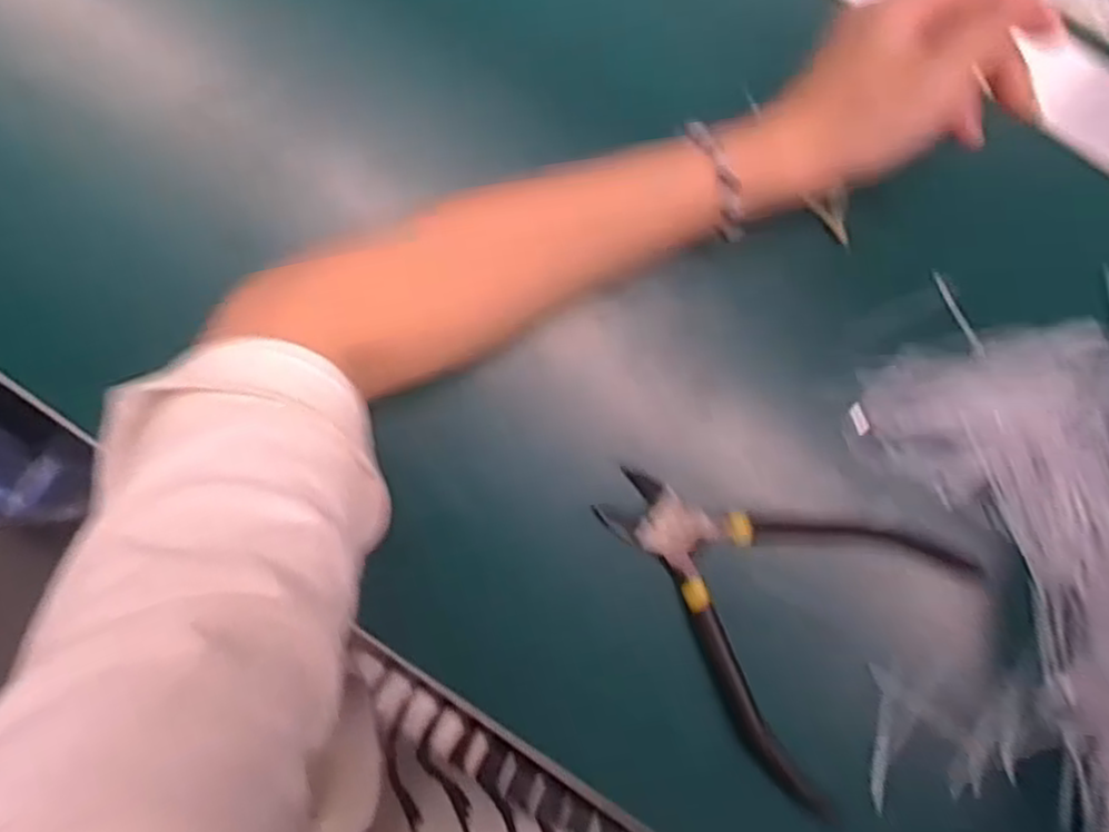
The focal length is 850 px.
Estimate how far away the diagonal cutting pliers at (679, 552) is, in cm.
35.3
